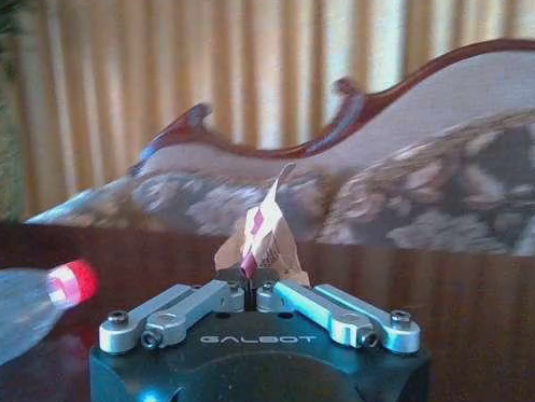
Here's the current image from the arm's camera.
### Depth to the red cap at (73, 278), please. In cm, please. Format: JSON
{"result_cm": 32.0}

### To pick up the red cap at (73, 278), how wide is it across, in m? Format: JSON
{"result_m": 0.033}

